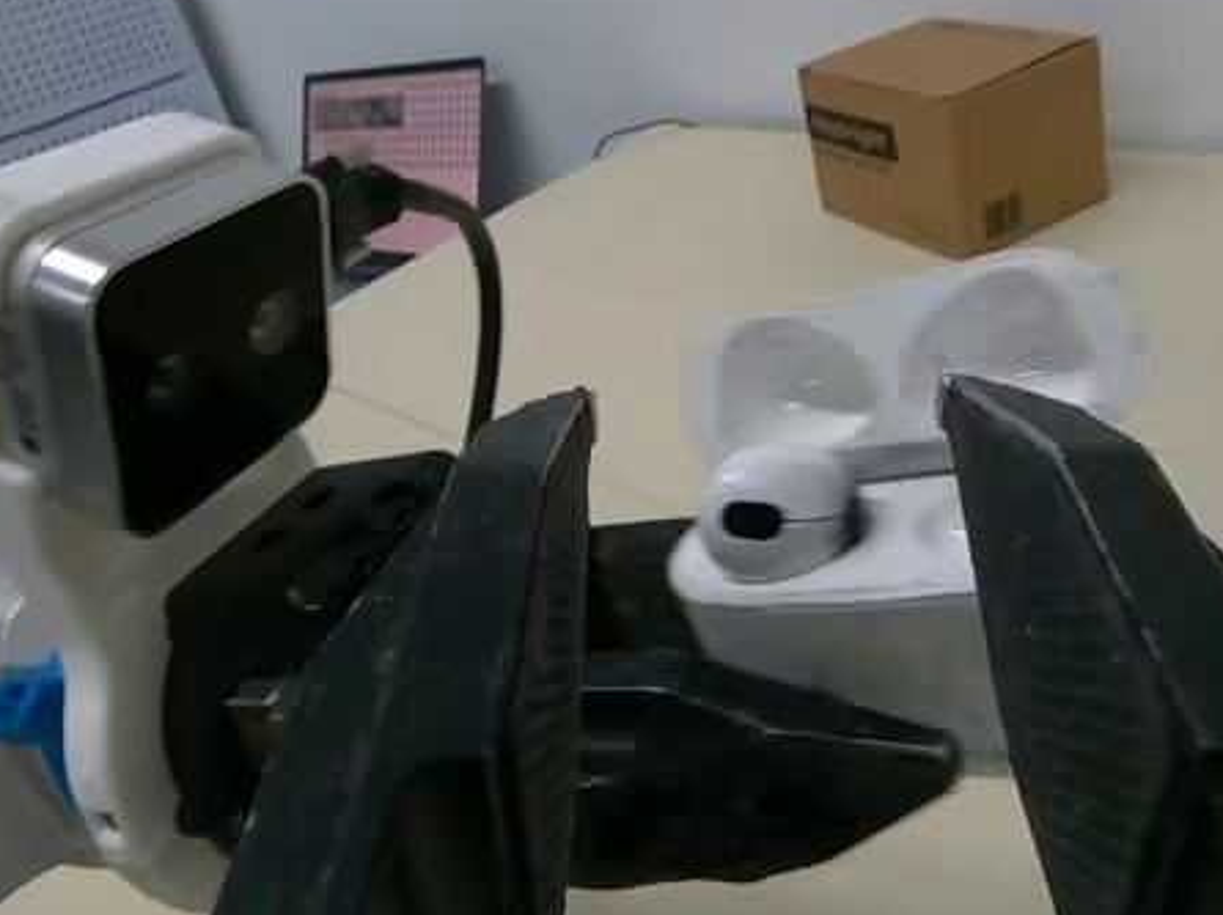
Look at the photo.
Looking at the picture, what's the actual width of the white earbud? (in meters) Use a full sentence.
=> The span of the white earbud from edge to edge is 0.017 m.
